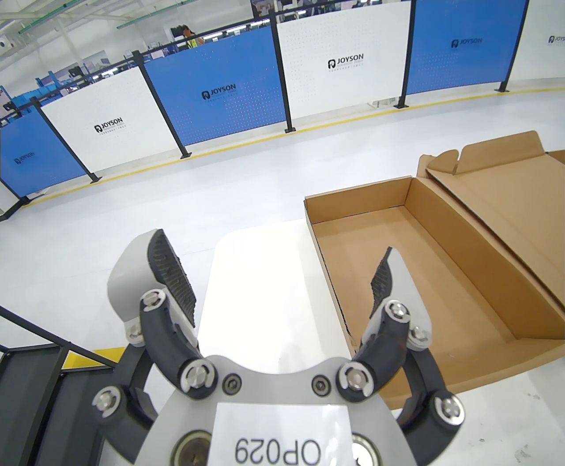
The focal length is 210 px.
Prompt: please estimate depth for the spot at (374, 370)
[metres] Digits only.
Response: 0.06

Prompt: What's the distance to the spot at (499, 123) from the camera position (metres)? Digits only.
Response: 1.88

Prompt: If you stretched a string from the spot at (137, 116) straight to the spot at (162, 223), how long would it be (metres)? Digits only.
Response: 1.47

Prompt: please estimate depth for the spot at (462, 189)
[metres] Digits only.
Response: 0.35

